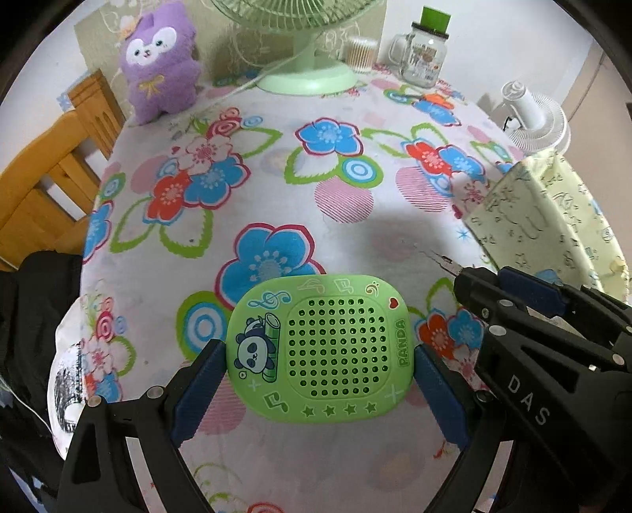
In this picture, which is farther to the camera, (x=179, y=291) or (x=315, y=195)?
(x=315, y=195)

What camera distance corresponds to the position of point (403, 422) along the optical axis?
0.487 ft

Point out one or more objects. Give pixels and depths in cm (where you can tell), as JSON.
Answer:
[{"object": "green lid", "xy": [436, 20]}, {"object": "green panda speaker", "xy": [320, 351], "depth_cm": 11.0}, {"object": "flowered tablecloth", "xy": [277, 190], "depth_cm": 21.9}, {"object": "cotton swab jar", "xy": [360, 53]}, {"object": "wooden chair", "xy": [51, 166]}, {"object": "white fan", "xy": [537, 118]}]

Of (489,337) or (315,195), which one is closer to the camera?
(489,337)

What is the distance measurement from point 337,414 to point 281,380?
31 mm

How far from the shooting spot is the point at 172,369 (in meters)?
0.154

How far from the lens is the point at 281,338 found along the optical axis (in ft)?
0.366

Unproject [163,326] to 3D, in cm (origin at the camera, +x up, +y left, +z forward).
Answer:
(-4.1, 12.6, 16.6)

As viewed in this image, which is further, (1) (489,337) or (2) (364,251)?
(2) (364,251)

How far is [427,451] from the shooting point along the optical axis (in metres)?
0.138

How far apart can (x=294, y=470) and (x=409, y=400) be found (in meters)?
0.100

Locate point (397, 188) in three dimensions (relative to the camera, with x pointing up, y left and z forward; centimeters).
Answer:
(8.8, -8.0, 22.6)

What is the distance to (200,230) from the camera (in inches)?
7.87

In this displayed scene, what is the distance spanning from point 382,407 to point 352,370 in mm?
24

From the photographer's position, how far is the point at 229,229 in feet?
0.659

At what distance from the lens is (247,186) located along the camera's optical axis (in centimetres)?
22.0

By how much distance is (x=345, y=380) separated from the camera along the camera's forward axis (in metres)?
0.106

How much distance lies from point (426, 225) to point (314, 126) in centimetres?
18.1
